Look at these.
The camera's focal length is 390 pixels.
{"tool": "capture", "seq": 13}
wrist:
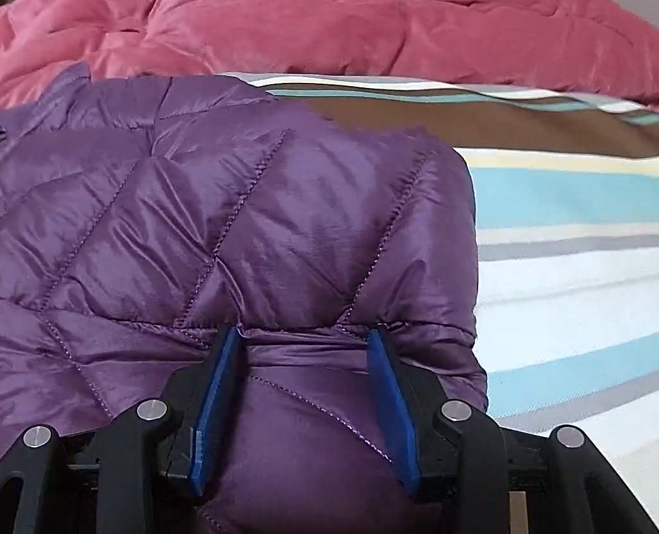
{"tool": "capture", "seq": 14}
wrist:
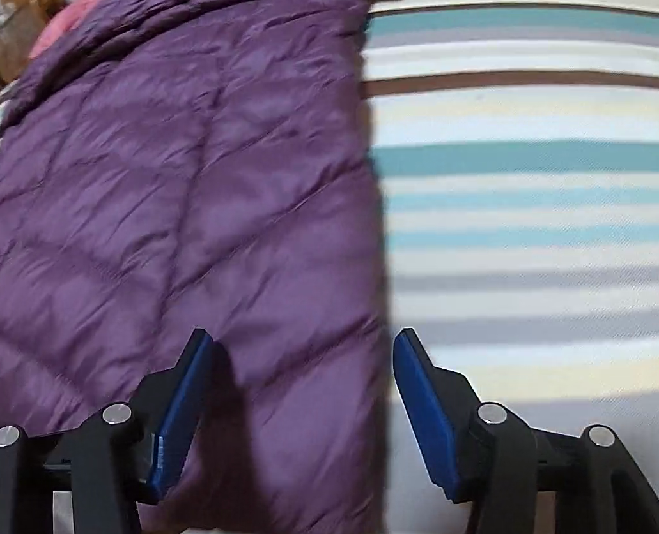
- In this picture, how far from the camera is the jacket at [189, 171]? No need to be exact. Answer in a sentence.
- Along the camera's viewing axis, the jacket at [189, 171] is 7 inches out.
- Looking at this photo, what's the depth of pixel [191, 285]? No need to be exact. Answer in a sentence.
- From where the picture was taken, pixel [191, 285] is about 6 inches away.
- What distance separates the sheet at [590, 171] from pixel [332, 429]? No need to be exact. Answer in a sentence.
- As the crow flies, the sheet at [590, 171] to pixel [332, 429] is 5 inches.
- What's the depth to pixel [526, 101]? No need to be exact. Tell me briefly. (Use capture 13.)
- Along the camera's viewing axis, pixel [526, 101] is 10 inches out.
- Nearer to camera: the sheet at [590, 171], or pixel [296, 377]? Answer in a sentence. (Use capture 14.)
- From the camera's viewpoint, the closer of the sheet at [590, 171] and pixel [296, 377] is pixel [296, 377].
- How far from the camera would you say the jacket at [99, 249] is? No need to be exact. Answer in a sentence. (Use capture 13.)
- Measured from the camera, the jacket at [99, 249] is 5 inches away.
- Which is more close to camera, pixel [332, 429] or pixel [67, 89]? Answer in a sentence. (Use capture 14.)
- Pixel [332, 429] and pixel [67, 89] differ in depth, and the closer of them is pixel [332, 429].
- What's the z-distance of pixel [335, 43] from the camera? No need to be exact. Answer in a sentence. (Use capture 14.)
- Relative to the camera, pixel [335, 43] sits at a depth of 7 inches.
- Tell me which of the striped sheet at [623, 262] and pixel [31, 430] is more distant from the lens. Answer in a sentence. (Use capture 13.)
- Seen from the camera, of the striped sheet at [623, 262] and pixel [31, 430] the further one is the striped sheet at [623, 262].
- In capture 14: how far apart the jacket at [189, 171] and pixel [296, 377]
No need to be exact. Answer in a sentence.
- A string stretched from the jacket at [189, 171] to pixel [296, 377] would measure 4 inches.
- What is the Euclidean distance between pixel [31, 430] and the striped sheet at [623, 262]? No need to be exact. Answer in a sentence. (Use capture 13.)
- Measured in 3D, the distance from pixel [31, 430] to the striped sheet at [623, 262] is 9 inches.
